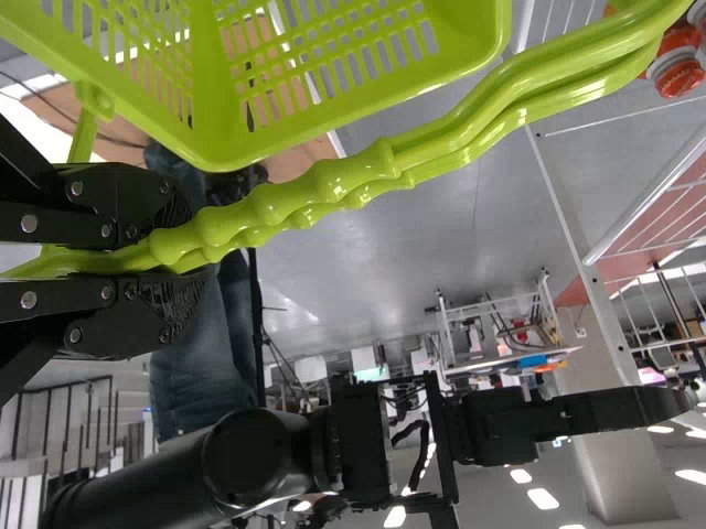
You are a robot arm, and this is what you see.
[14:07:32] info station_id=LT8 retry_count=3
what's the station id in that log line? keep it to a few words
station id is LT8
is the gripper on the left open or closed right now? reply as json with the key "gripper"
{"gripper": "closed"}
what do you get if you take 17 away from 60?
60 minus 17 is 43.
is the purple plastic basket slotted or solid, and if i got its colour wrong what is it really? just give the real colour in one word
green
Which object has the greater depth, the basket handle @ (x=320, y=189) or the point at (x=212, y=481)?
the point at (x=212, y=481)
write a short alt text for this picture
a black gripper holds the handles of a lime green plastic basket, with another robot arm and metal racks in the background.
